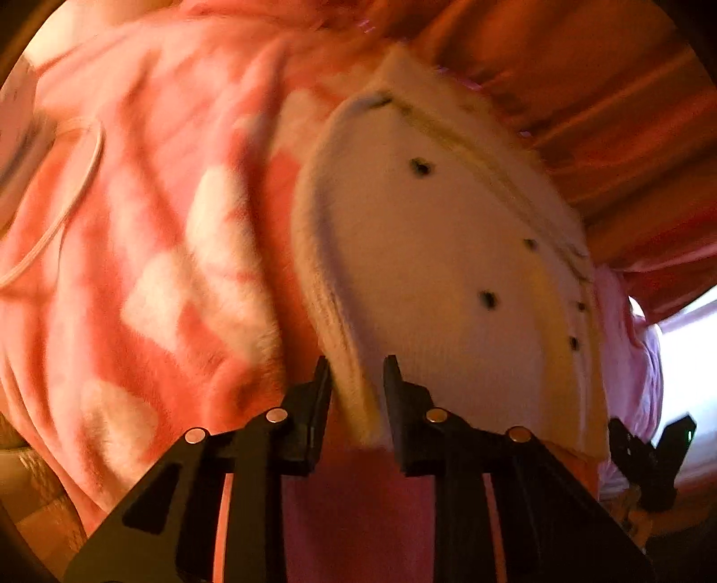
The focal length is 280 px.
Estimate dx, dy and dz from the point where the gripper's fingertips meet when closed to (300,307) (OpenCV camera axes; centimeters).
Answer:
(-2.7, -2.8, 0.1)

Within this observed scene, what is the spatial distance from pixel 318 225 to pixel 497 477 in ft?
0.439

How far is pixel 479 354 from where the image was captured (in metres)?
0.178

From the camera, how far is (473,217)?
22.6cm

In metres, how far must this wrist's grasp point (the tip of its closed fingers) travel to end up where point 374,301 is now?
0.036

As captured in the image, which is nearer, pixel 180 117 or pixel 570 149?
pixel 180 117

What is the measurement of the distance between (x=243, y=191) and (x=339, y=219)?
2.21 inches

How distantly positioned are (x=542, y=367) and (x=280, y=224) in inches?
10.31

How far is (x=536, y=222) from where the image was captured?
0.305 meters

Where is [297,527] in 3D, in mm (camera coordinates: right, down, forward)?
(-27, 105, 89)

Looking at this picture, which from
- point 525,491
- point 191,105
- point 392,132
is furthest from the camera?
point 392,132

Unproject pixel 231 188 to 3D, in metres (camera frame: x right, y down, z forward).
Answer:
(-0.066, -0.056, 0.128)

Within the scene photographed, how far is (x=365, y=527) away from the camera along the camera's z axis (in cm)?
10.5

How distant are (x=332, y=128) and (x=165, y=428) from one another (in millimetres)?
207

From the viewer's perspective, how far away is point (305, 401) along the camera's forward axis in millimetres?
87

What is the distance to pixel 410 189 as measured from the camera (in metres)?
0.195

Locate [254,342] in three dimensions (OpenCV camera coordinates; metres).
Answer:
(-0.044, 0.021, 0.111)

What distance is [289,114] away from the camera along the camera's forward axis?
17.7 centimetres

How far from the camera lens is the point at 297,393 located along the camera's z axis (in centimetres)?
9.1

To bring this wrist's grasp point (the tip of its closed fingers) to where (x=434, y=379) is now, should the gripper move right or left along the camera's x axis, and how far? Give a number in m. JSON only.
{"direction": "right", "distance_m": 0.045}

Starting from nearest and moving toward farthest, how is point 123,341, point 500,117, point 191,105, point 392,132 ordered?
1. point 123,341
2. point 191,105
3. point 392,132
4. point 500,117

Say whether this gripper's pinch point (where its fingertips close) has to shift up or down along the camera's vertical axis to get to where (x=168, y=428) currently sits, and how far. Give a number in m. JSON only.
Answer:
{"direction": "down", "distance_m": 0.024}

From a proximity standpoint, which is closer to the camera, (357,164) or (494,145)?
(357,164)

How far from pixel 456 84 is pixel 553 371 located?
1.596 feet

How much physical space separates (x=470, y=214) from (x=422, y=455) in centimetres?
21.6

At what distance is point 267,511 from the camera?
4.3 centimetres

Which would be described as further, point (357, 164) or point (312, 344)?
point (357, 164)
